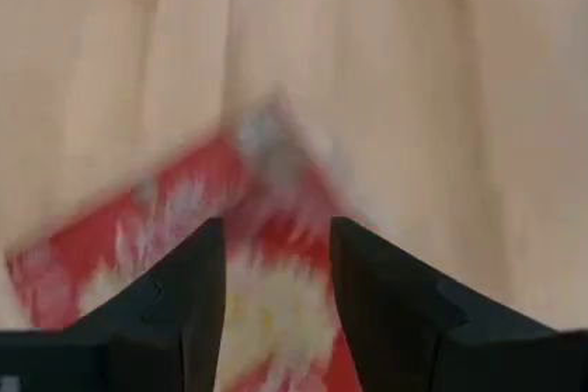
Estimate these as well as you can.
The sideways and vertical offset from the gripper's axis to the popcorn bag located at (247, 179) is 0.7 centimeters to the left and 3.8 centimeters down.
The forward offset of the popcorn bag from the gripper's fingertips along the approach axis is 11.8 centimeters.
